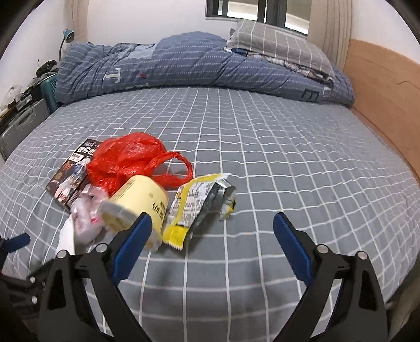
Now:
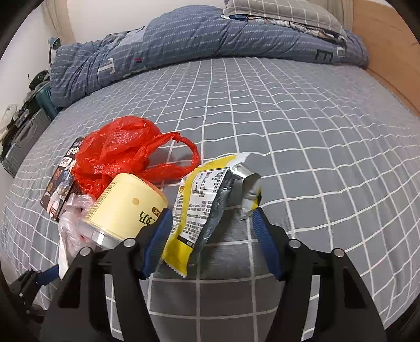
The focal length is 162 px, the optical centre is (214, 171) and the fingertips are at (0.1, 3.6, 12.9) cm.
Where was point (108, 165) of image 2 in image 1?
[123, 167]
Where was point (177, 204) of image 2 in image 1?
[175, 204]
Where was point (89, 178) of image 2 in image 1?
[102, 175]
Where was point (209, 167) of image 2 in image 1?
[201, 180]
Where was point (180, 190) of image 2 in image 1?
[177, 194]
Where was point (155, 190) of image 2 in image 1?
[162, 191]
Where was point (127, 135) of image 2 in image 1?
[143, 148]
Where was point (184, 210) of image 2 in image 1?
[180, 208]
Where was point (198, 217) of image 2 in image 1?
[193, 210]
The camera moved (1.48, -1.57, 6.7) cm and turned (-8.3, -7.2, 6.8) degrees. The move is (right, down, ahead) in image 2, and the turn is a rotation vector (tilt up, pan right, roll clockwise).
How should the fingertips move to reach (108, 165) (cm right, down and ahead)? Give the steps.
Same point in image 1: (123, 167)
Lens distortion: too large to triangulate
Depth ≈ 15.5 cm
Right of the camera ≈ -12.0 cm
Down from the camera ≈ -0.7 cm
Offset = (right, down, depth) - fingertips = (-12.0, -0.7, 15.5) - (0.1, 3.6, 12.9) = (-12.1, -4.3, 2.6) cm
Would closing now pinch that exact spot? no
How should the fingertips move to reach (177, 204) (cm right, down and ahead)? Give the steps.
Same point in image 1: (175, 204)
Lens distortion: small
Without the rotation = (175, 204) rotated by (8.3, 7.2, -6.8) degrees = (199, 183)
Disparity in x = 199 - 177 = 22 px
Pixels from centre = 199 - 214 = -15 px
Depth = (focal length * move right - pixels from centre * move ahead) / disparity = (162 * 1.48 - (-15) * 6.7) / 22 = (239.76 - (-100.5)) / 22 = 340.26 / 22 = 15.5 cm
Right of the camera ≈ -3.6 cm
Down from the camera ≈ 3.3 cm
Offset = (right, down, depth) - fingertips = (-3.6, 3.3, 15.5) - (0.1, 3.6, 12.9) = (-3.7, -0.3, 2.6) cm
Would closing now pinch that exact spot? no
